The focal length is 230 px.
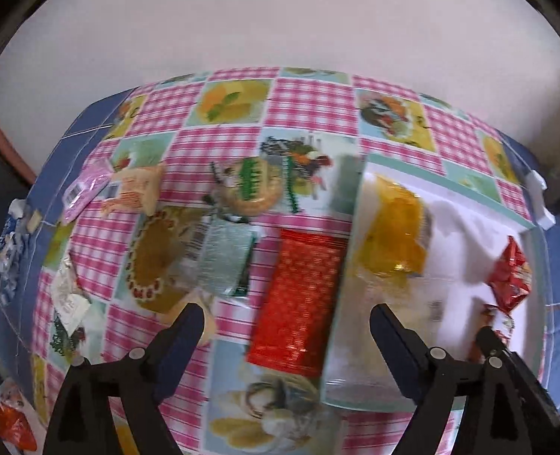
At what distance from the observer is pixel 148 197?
20.6 cm

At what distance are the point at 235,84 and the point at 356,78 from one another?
0.677 feet

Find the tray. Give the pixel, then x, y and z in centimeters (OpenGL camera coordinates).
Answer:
(470, 226), at (22.8, 0.6, -20.7)

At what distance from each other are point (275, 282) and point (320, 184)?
0.381 feet

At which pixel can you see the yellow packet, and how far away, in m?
(395, 230), 0.162 m

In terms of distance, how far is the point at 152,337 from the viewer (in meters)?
0.17

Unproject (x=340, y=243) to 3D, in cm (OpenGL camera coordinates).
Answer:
(5.3, -1.4, -19.7)

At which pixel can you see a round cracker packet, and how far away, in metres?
(253, 193), 0.182 metres

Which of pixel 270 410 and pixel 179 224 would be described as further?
pixel 179 224

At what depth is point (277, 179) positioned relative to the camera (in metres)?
0.19

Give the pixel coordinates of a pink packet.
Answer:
(86, 189)

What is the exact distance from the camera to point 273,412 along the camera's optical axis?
14.5 centimetres

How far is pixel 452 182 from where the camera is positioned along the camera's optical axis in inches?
8.03

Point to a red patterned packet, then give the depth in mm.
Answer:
(300, 301), 177 mm

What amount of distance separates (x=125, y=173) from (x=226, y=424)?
0.27 metres

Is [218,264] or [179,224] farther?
[179,224]

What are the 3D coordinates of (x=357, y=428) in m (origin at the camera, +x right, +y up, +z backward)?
(0.066, -0.171, -0.131)

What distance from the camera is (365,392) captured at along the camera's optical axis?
12.3 centimetres

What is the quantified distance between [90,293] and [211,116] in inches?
11.29

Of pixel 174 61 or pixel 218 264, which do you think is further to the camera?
pixel 174 61

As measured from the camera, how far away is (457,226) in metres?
0.21

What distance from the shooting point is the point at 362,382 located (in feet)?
0.41
